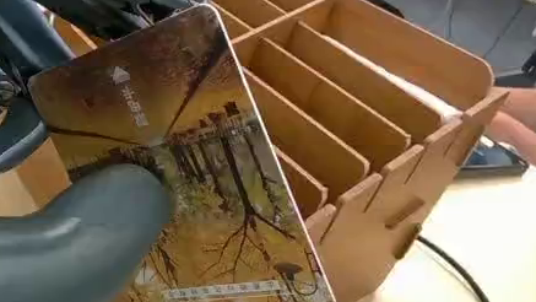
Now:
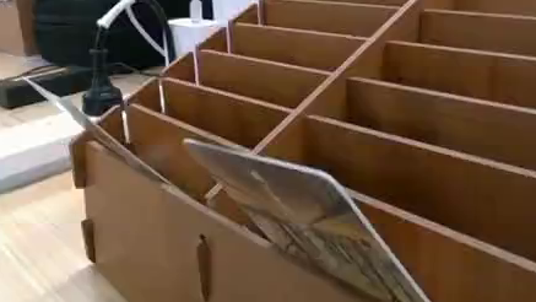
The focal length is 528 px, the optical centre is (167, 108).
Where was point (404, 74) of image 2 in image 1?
[264, 66]
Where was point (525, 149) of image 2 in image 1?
[304, 147]
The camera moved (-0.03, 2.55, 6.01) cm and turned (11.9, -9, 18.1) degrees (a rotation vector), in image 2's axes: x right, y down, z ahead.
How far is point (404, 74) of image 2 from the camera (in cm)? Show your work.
In image 1: (264, 66)
Lens distortion: small
Without the rotation = (264, 66) rotated by (-11.9, 9, -18.1) degrees = (350, 132)
Parallax in y = 132 - 74 = 58 px
Pixels from centre = 132 - 108 = 24 px
Depth = (focal length * move down - pixels from centre * move ahead) / parallax = (528 * 2.55 - 24 * 6.01) / 58 = (1346.4 - 144.24) / 58 = 1202.16 / 58 = 20.7 cm
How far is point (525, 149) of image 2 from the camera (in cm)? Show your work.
In image 1: (304, 147)
Lens distortion: small
Without the rotation = (304, 147) rotated by (-11.9, 9, -18.1) degrees = (426, 201)
Parallax in x = 426 - 525 = -99 px
Pixels from centre = 426 - 167 = 259 px
Depth = (focal length * move right - pixels from centre * move ahead) / parallax = (528 * (-0.03) - 259 * 6.01) / (-99) = (-15.84 - 1556.59) / (-99) = -1572.43 / (-99) = 15.9 cm
